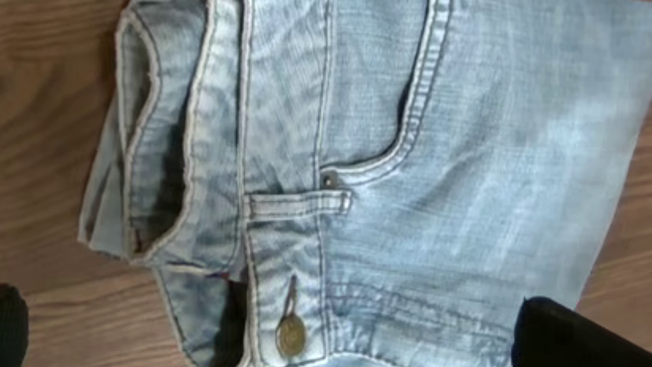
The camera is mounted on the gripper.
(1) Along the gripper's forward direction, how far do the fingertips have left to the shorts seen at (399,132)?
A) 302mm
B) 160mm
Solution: B)
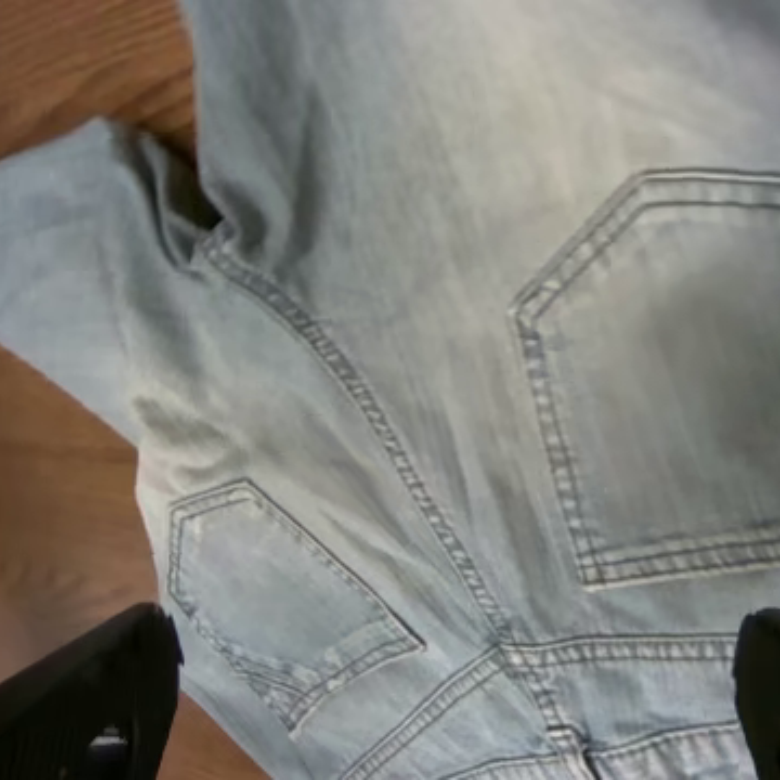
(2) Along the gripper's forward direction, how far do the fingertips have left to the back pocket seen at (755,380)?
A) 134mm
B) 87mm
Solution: A)
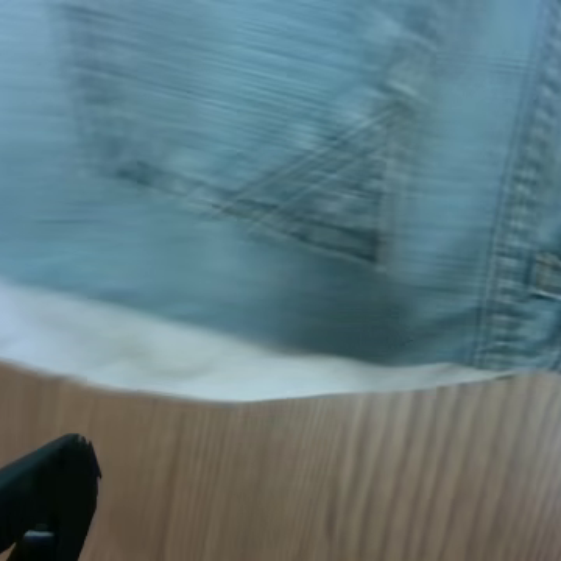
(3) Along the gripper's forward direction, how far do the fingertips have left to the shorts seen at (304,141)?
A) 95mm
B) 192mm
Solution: A)
